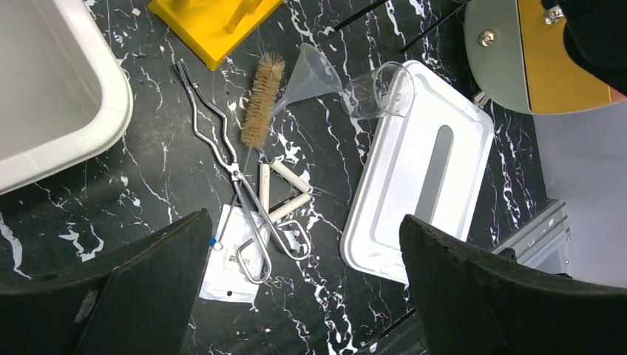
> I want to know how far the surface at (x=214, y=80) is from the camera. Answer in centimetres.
32.2
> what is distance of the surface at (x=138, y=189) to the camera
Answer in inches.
11.5
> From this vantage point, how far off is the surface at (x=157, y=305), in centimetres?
9.8
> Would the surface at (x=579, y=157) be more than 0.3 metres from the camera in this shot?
Yes
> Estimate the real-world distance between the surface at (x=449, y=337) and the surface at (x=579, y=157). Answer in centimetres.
67.5
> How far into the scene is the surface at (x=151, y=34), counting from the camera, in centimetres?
29.3
